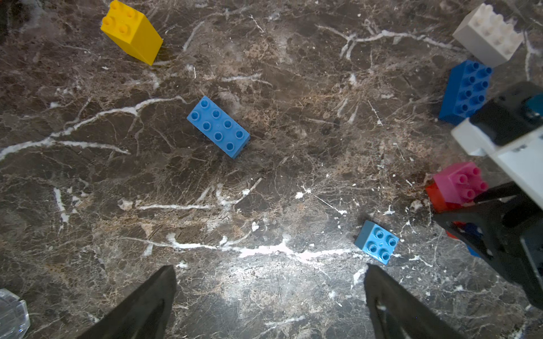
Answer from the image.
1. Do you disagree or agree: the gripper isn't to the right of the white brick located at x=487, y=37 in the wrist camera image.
Agree
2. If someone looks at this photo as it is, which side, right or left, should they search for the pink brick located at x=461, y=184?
Right
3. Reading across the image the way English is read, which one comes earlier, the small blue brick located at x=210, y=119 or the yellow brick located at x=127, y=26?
The yellow brick
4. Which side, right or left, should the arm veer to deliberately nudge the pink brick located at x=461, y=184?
Right
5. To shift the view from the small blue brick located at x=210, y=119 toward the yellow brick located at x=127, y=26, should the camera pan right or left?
Left
